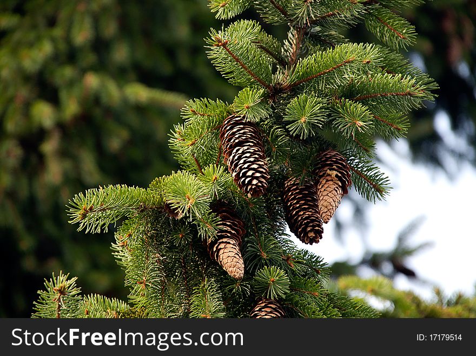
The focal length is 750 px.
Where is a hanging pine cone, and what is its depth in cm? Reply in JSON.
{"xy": [244, 155], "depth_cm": 84.7}
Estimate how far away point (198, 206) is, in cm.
82.1
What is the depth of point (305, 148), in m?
0.925
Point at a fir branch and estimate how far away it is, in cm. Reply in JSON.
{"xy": [335, 65], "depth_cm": 86.5}
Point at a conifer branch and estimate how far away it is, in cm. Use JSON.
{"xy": [319, 73], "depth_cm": 88.1}
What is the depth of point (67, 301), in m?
0.851
